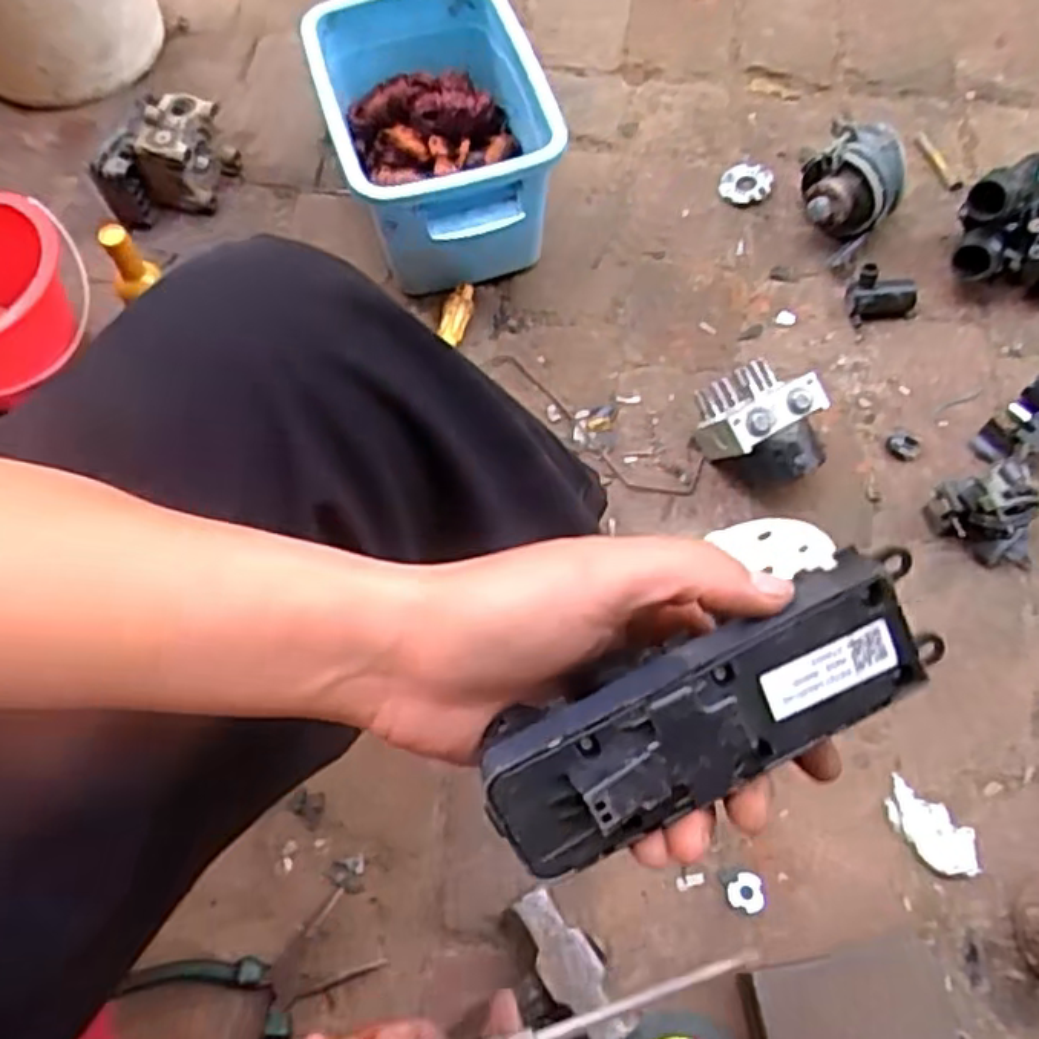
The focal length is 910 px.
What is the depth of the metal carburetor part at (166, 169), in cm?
93.8
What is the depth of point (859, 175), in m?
0.847
